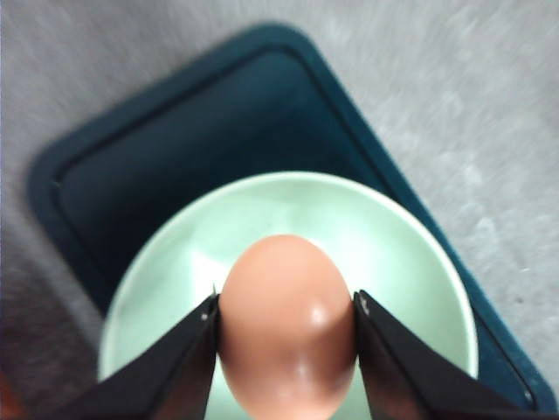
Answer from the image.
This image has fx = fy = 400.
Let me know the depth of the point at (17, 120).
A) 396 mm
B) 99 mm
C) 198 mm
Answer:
C
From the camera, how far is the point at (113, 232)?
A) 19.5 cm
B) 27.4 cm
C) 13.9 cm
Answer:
A
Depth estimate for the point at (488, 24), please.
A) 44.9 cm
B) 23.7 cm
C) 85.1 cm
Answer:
B
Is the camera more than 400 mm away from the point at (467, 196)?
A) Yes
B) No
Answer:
B
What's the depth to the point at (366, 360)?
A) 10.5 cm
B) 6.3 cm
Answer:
A
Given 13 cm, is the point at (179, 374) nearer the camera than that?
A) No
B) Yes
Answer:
B
